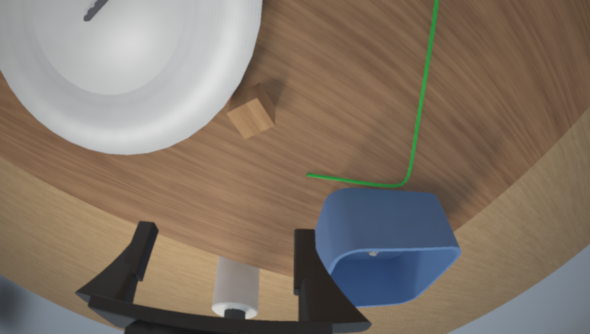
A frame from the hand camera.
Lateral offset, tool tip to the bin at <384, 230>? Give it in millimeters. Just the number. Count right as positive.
118
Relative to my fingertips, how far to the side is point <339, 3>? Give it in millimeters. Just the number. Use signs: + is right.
63
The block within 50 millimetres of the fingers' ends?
No
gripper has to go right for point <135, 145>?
No
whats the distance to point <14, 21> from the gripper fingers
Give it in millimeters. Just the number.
272
